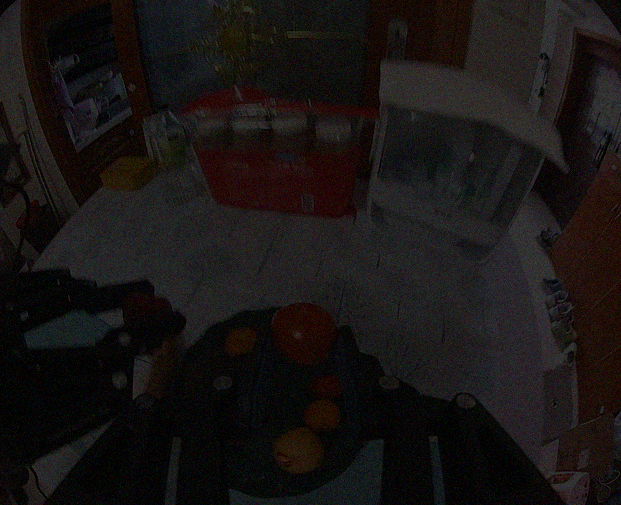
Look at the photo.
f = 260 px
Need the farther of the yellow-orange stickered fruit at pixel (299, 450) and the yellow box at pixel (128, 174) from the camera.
The yellow box.
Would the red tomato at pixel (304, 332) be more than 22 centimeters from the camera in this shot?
No.
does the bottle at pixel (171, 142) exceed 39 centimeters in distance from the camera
Yes.
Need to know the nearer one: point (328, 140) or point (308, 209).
Point (328, 140).
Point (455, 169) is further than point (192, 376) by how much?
About 8.7 centimeters.
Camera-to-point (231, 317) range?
About 32.6 centimeters.
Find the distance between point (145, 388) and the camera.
About 27.1 centimeters.
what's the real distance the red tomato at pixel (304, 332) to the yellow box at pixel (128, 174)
About 70.2 centimeters.
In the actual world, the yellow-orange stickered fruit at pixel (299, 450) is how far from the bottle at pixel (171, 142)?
About 66.9 centimeters.
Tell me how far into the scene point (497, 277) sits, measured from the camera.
About 40.6 centimeters.
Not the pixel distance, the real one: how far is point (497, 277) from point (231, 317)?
About 47.2 centimeters.
